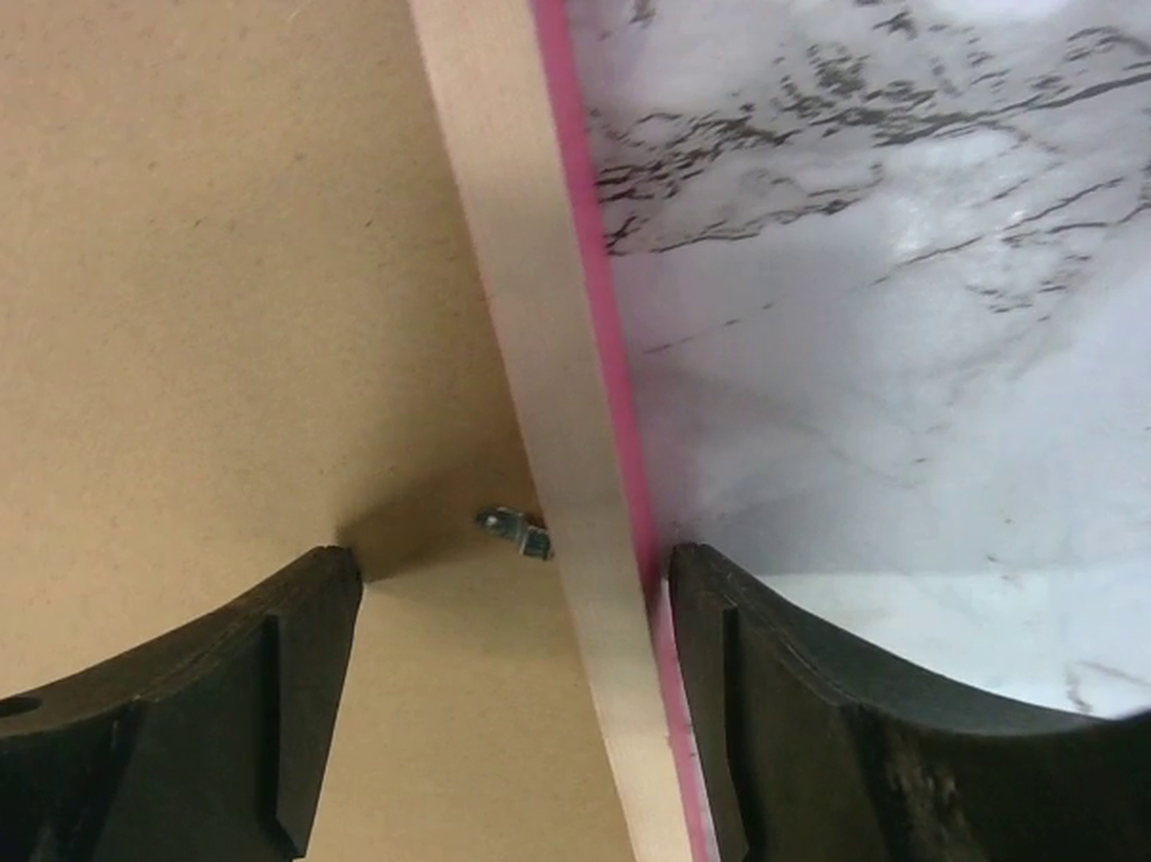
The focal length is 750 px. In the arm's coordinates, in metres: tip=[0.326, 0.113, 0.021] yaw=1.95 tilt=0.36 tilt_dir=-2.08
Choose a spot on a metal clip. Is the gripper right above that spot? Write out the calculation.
Metal clip: at (506, 521)
Going straight down, the gripper lands at: (512, 563)
Gap right in the picture ~ 0.001 m
Gap up in the picture ~ 0.013 m
Picture right, in the arm's axes = (cos(yaw), sin(yaw)) = (cos(1.95), sin(1.95)) = (-0.370, 0.929)
Picture up, in the arm's axes = (-sin(yaw), cos(yaw)) = (-0.929, -0.370)
Move = gap right * picture right + gap up * picture up = 0.001 * (-0.370, 0.929) + 0.013 * (-0.929, -0.370) = (-0.012, -0.004) m
New position = tip + move = (0.326, 0.113) + (-0.012, -0.004) = (0.314, 0.109) m
Length of the move = sqrt((-0.012)**2 + (-0.004)**2) = 0.013 m
Lined up (within 0.02 m)? 0.013 < 0.02, so yes
